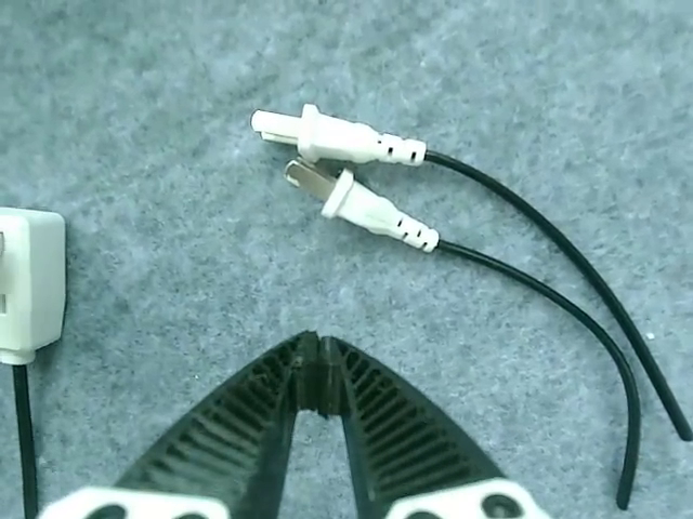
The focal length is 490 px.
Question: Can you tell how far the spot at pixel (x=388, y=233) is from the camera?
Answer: 15.4 cm.

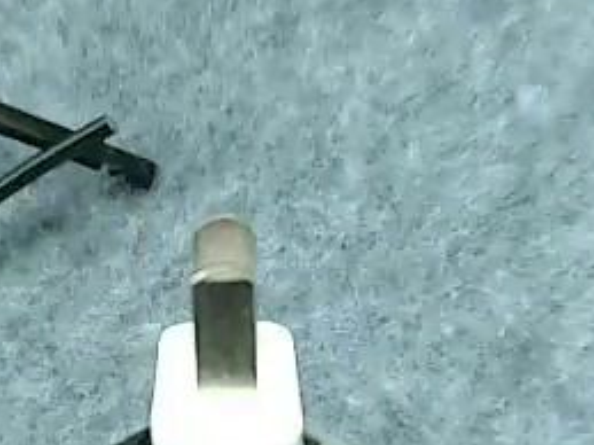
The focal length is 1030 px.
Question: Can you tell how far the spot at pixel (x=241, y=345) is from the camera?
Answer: 10.5 cm.

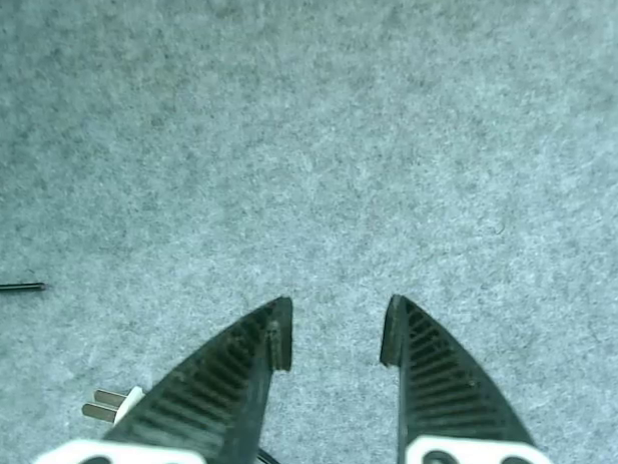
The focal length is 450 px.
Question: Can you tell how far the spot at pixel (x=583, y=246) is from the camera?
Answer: 19.9 cm.

